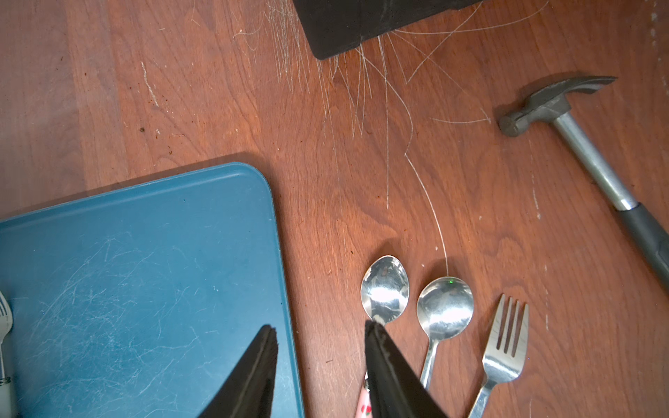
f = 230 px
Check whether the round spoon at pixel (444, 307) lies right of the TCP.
yes

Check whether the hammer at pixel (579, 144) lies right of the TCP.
yes

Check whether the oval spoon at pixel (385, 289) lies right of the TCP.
yes

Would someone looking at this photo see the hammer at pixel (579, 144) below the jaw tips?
No.

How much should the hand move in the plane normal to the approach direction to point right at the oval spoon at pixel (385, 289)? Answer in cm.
To line the gripper up with the oval spoon at pixel (385, 289) in its own frame, it should move 4.5 cm to the right and 4.3 cm down.

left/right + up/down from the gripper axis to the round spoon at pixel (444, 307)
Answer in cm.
It's 8.5 cm to the right and 4.7 cm down.

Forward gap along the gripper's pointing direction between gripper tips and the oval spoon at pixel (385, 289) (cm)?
Something like 6.8 cm.

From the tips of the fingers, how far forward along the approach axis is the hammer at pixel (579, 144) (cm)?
Roughly 10.2 cm.

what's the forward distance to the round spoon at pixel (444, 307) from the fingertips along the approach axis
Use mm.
Something like 57 mm.

